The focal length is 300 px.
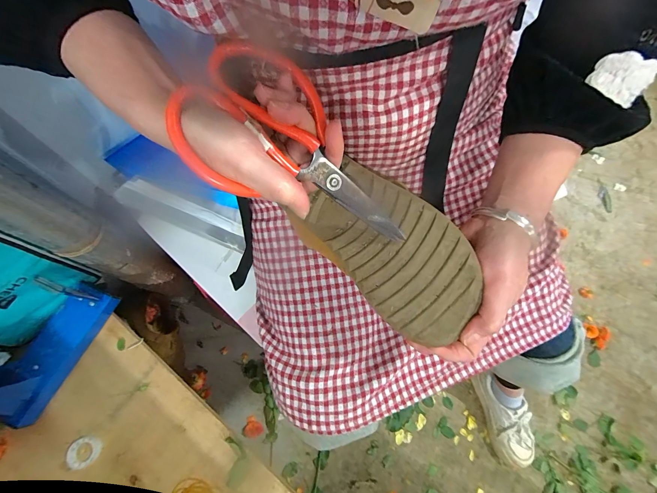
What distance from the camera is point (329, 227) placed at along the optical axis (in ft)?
0.880

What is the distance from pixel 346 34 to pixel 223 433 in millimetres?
521

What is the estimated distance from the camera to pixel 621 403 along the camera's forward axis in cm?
83.0

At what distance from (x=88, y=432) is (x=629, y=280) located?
1.426 m

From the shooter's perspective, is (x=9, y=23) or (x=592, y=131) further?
(x=592, y=131)

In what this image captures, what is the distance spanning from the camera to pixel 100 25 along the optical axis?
19.1 cm

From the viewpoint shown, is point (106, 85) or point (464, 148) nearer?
point (106, 85)

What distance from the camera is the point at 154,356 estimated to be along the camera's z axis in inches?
19.18

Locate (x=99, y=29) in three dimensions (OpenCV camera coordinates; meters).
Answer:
(-0.146, -0.139, 0.190)

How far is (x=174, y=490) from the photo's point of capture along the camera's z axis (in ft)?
1.396

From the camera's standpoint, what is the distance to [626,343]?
87.6 centimetres

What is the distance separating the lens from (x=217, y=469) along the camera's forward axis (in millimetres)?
436

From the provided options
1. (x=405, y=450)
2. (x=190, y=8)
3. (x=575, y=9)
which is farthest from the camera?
(x=405, y=450)

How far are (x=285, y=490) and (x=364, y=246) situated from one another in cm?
41.3

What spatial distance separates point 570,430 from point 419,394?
2.531ft

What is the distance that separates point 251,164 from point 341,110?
0.392 feet

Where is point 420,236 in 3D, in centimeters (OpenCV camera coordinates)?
(7.5, -0.8, 24.2)

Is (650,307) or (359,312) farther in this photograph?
(650,307)

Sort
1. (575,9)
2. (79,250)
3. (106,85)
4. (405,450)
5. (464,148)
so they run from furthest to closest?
(405,450) → (79,250) → (464,148) → (575,9) → (106,85)

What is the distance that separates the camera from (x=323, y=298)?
1.093ft

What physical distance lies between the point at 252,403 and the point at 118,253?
0.490 m

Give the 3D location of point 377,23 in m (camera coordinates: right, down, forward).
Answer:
(0.026, -0.122, 0.162)

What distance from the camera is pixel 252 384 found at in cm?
76.1
